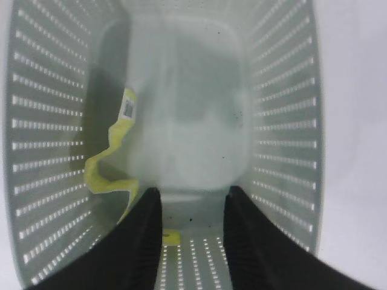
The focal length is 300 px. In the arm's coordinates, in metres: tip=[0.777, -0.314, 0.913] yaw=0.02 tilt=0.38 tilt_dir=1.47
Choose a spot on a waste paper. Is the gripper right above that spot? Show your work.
Waste paper: pixel (94, 174)
Spot straight below the gripper: (182, 159)
Error right in the image ~ -0.063 m
Error up in the image ~ -0.009 m
Image right, in the arm's axes = (cos(yaw), sin(yaw)) = (cos(0.02), sin(0.02)) = (1.000, 0.020)
Image up, in the arm's axes = (-sin(yaw), cos(yaw)) = (-0.020, 1.000)
Move = error right * image right + error up * image up = -0.063 * (1.000, 0.020) + (-0.009) * (-0.020, 1.000) = (-0.063, -0.010) m
New position = tip + move = (0.777, -0.314) + (-0.063, -0.010) = (0.714, -0.324) m
Distance to move = sqrt((-0.063)**2 + (-0.010)**2) = 0.064 m
Lined up (within 0.02 m)? 0.064 >= 0.02, so no
